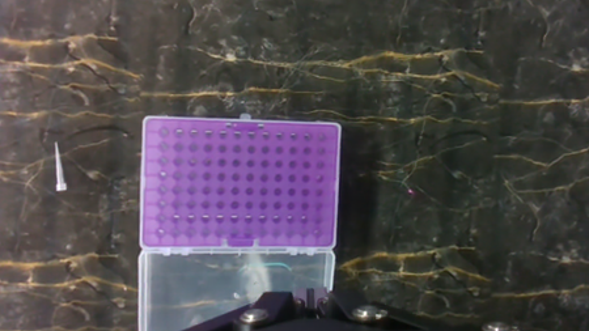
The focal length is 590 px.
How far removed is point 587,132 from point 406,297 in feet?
0.604

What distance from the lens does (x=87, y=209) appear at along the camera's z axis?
0.406 metres

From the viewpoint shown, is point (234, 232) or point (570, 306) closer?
point (234, 232)

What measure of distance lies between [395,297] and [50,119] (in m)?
0.270

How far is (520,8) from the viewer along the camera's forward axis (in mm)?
421

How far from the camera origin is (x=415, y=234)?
1.421ft

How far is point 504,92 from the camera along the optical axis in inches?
16.82

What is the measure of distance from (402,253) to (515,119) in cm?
12.9

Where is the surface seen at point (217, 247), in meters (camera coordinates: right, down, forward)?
(-0.048, 0.051, 0.374)

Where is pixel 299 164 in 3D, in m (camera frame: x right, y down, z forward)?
(0.003, -0.001, 0.373)

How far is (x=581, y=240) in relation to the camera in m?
0.448

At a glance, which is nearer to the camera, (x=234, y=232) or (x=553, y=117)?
(x=234, y=232)

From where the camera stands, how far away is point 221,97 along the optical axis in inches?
16.01

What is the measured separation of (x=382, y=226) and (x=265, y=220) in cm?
9.9

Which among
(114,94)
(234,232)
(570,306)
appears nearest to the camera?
(234,232)

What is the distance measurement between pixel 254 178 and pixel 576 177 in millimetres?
248

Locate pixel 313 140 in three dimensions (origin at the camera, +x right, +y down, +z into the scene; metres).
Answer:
(0.012, -0.016, 0.372)

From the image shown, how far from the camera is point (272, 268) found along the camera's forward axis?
0.413m

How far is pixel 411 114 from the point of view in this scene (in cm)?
42.2

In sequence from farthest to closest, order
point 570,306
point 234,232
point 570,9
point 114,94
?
point 570,306 → point 570,9 → point 114,94 → point 234,232

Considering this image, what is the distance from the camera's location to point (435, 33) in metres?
0.417

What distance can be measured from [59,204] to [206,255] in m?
0.103

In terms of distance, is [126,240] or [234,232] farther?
[126,240]
